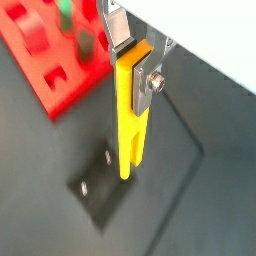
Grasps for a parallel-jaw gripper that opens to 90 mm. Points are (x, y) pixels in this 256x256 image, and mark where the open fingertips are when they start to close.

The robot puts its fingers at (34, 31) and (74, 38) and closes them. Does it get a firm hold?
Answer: No

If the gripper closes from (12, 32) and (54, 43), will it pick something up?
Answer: Yes

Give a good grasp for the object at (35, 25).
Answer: [[15, 39], [52, 33]]

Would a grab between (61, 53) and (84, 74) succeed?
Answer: No

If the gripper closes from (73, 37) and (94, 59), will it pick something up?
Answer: Yes

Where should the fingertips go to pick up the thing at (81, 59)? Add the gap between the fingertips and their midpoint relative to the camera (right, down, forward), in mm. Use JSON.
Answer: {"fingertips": [[68, 44], [99, 52]], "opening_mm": 66, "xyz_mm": [-90, -132, 345]}

